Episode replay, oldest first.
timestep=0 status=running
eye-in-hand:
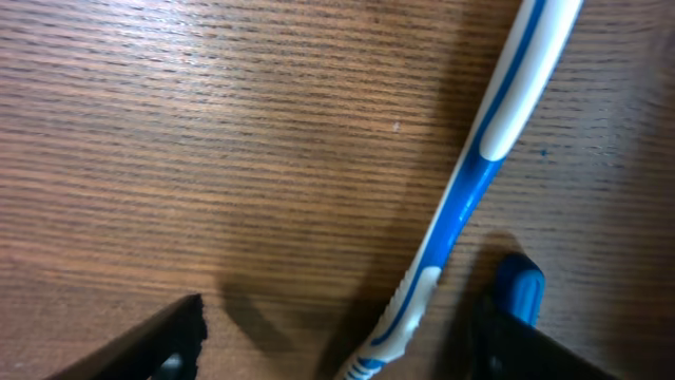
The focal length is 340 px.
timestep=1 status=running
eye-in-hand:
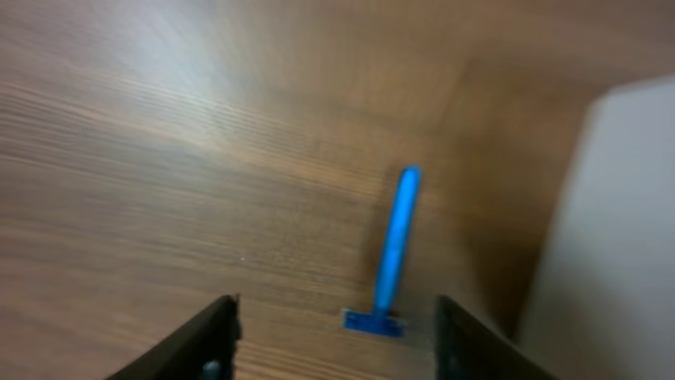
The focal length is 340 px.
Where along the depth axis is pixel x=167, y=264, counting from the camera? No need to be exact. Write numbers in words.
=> Two hundred thirty-nine millimetres.
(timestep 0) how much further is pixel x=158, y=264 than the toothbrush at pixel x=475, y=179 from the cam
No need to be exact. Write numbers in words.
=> Twenty-two millimetres.
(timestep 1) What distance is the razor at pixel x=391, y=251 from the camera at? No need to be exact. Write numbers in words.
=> Two hundred twenty-nine millimetres.
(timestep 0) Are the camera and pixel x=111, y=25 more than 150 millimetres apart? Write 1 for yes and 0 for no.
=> 0
